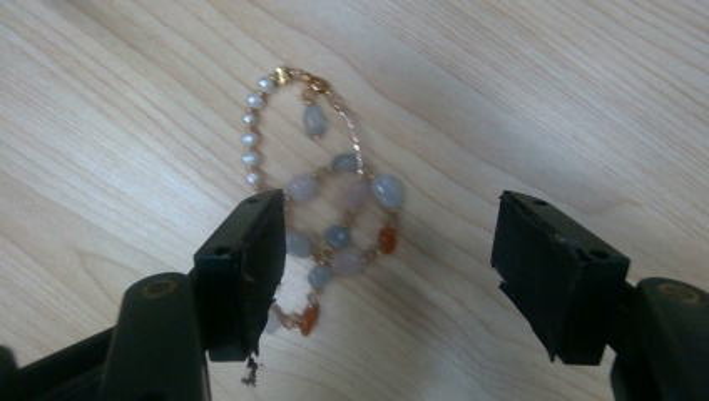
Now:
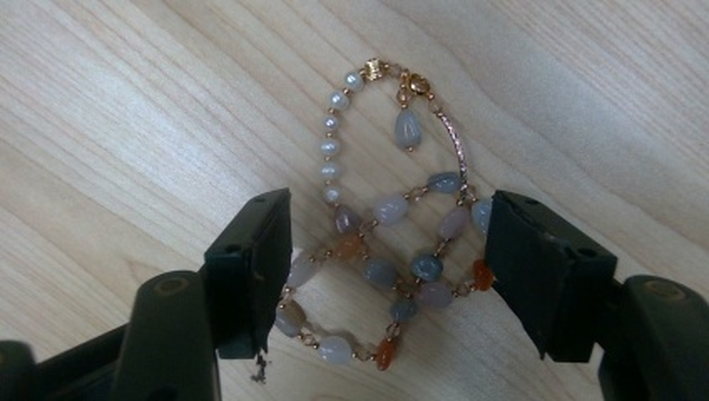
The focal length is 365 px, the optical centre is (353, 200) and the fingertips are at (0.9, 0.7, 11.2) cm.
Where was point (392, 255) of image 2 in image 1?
[306, 227]
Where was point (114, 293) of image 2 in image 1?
[64, 283]
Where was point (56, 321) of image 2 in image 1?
[8, 315]
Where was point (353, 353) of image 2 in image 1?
[281, 323]
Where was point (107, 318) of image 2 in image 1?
[58, 308]
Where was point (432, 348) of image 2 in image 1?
[349, 312]
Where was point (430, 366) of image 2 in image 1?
[349, 330]
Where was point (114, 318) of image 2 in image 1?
[64, 307]
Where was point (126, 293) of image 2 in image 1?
[75, 283]
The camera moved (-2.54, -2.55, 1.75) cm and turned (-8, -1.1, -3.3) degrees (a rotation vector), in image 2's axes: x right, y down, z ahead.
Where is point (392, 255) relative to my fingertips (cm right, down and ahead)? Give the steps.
Match in image 1: (306, 227)
Lens distortion: small
Corrected for the turn = (306, 227) rotated by (8, 1.1, 3.3) degrees = (313, 173)
Parallax in y = 173 - 255 = -82 px
Pixels from centre = 173 - 200 = -27 px
Depth = (focal length * move down - pixels from centre * move ahead) / parallax = (365 * (-2.55) - (-27) * 1.75) / (-82) = (-930.75 - (-47.25)) / (-82) = -883.5 / (-82) = 10.8 cm
Right of the camera = (x - centre x) * depth / focal length = (392 - 353) * 10.8 / 365 = 1.2 cm
Down from the camera = (y - centre y) * depth / focal length = (255 - 200) * 10.8 / 365 = 1.6 cm
Offset = (right, down, depth) - fingertips = (1.2, 1.6, 10.8) - (0.9, 0.7, 11.2) = (0.3, 0.9, -0.4) cm
Would closing now pinch that exact spot? yes
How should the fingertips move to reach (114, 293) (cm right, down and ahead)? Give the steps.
Match in image 1: (64, 283)
Lens distortion: small
Corrected for the turn = (64, 283) rotated by (8, 1.1, 3.3) degrees = (78, 214)
Parallax in y = 214 - 293 = -79 px
Pixels from centre = 214 - 200 = 14 px
Depth = (focal length * move down - pixels from centre * move ahead) / parallax = (365 * (-2.55) - 14 * 1.75) / (-79) = (-930.75 - 24.5) / (-79) = -955.25 / (-79) = 12.1 cm
Right of the camera = (x - centre x) * depth / focal length = (114 - 353) * 12.1 / 365 = -7.9 cm
Down from the camera = (y - centre y) * depth / focal length = (293 - 200) * 12.1 / 365 = 3.1 cm
Offset = (right, down, depth) - fingertips = (-7.9, 3.1, 12.1) - (0.9, 0.7, 11.2) = (-8.8, 2.4, 0.9) cm
Would closing now pinch that exact spot? no
